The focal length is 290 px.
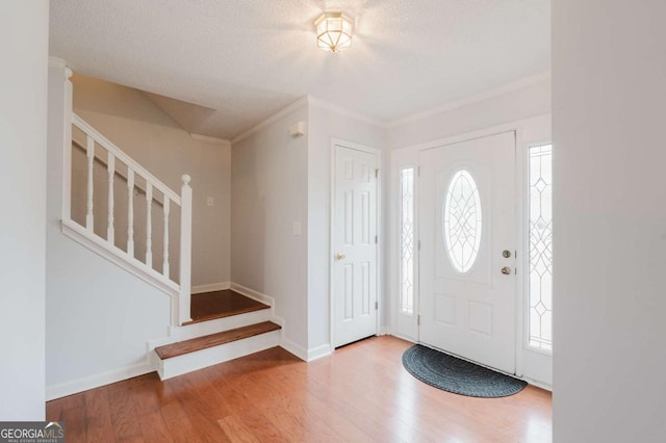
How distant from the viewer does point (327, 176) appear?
295cm

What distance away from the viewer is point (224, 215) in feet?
14.2

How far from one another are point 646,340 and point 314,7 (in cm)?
197

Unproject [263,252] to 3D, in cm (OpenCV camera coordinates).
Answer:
(-82, 36, 348)

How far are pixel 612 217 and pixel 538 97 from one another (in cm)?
193

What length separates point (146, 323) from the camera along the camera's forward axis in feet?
8.31

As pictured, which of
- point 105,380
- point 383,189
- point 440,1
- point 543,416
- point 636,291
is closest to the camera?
point 636,291

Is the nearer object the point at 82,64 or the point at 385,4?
the point at 385,4

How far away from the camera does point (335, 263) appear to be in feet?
9.80

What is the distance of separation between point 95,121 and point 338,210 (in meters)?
3.04

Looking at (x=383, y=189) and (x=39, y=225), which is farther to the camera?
(x=383, y=189)

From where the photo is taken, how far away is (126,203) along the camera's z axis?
3588mm

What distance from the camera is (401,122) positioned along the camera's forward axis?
10.8ft

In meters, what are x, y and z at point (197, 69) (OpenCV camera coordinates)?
(-1.05, -1.18, 2.26)

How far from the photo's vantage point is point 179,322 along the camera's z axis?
2.69 m

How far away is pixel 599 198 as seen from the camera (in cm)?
90

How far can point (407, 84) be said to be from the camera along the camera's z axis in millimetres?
2518

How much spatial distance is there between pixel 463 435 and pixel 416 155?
243 centimetres

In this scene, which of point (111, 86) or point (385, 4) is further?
point (111, 86)

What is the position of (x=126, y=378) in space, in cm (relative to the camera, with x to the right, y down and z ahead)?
(-170, 129, 241)

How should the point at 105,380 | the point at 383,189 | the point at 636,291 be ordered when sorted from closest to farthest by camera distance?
the point at 636,291, the point at 105,380, the point at 383,189

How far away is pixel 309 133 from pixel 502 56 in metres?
1.64

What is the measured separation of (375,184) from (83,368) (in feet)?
10.0
